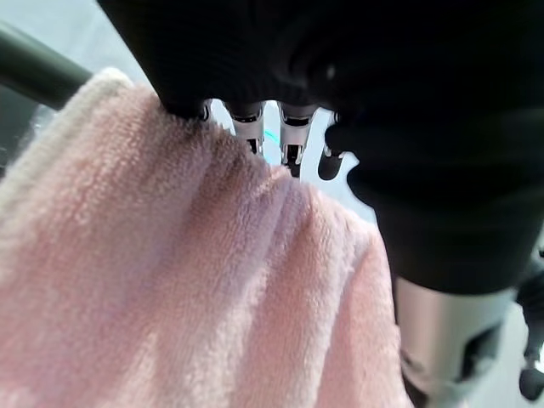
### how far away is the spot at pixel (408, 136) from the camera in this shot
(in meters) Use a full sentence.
The spot at pixel (408, 136) appears at a camera distance of 0.054 metres.

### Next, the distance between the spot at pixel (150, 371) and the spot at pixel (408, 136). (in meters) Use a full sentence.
The distance of the spot at pixel (150, 371) from the spot at pixel (408, 136) is about 0.129 metres.

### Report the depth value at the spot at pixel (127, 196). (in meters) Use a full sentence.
In camera coordinates, the spot at pixel (127, 196) has a depth of 0.121 metres.

